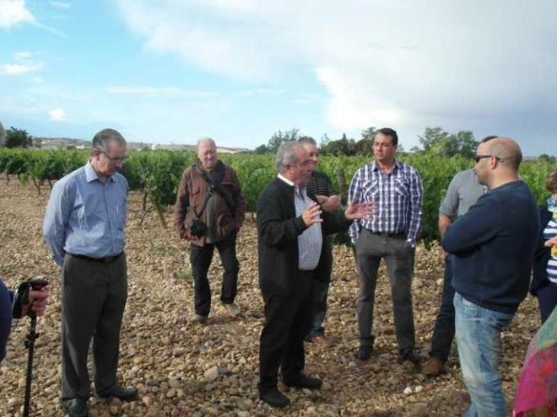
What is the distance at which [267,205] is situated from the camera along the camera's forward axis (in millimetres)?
3820

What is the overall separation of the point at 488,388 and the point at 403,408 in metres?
0.99

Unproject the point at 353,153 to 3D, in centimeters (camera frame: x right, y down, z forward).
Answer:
(483, -356, 3446)

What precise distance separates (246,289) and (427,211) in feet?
12.8

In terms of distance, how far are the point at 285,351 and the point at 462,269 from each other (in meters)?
1.63

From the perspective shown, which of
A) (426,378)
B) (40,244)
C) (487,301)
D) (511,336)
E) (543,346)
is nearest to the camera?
(543,346)

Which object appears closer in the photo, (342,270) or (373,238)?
(373,238)

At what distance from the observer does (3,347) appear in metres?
2.03

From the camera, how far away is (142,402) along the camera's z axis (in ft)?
13.3

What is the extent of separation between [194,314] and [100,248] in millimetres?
2495

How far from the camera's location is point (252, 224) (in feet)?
43.3

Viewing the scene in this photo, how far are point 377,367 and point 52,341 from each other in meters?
3.26

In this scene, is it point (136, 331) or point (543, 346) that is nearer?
point (543, 346)

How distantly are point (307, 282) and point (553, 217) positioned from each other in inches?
79.8

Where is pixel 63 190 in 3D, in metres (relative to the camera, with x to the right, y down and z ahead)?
(-1.48, -0.12, 3.57)

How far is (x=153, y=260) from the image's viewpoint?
940 centimetres

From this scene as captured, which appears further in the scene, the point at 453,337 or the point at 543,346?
the point at 453,337

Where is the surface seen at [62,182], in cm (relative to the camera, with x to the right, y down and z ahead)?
(-149, -18, 358)

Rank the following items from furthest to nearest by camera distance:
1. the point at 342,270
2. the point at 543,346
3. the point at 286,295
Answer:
the point at 342,270 → the point at 286,295 → the point at 543,346

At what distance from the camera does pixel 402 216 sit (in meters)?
4.81

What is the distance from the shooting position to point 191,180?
6071mm

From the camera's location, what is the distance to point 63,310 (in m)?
3.65

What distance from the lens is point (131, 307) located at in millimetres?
6555
